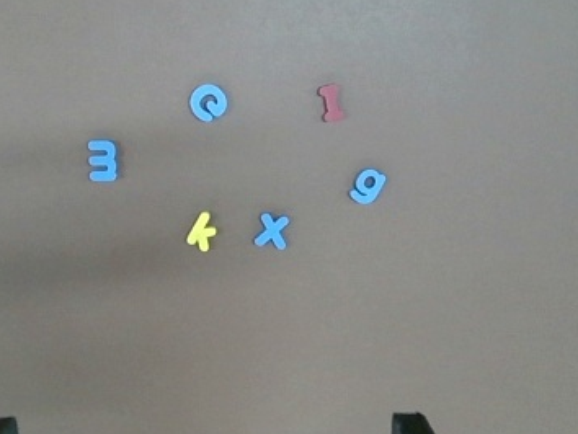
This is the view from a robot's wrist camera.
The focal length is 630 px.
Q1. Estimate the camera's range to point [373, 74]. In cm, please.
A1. 56.0

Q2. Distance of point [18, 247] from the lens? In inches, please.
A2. 22.5

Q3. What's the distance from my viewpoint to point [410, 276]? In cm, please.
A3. 61.1

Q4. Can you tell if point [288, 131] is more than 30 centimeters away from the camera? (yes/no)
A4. Yes.

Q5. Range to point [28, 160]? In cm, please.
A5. 55.3

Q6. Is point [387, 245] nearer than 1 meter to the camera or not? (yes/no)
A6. Yes.

